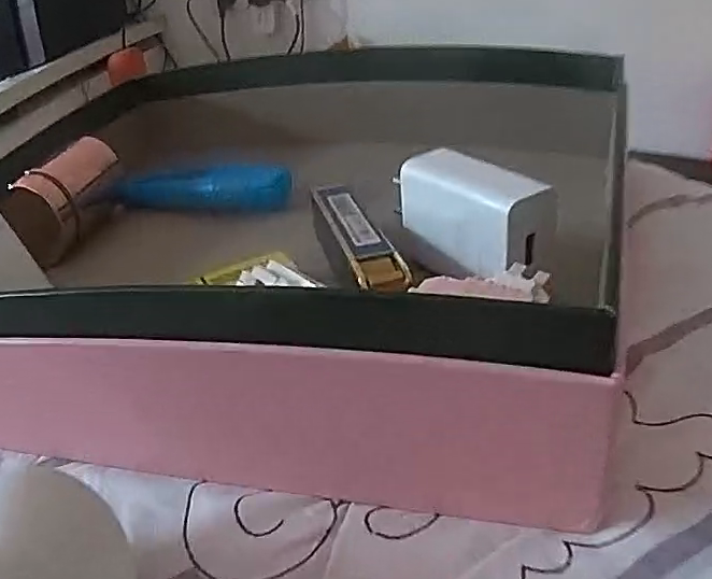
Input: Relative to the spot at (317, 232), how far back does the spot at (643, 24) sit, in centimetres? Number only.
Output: 80.7
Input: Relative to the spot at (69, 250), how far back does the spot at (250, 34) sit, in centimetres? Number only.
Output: 97.8
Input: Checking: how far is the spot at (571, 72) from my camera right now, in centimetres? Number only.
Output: 30.2
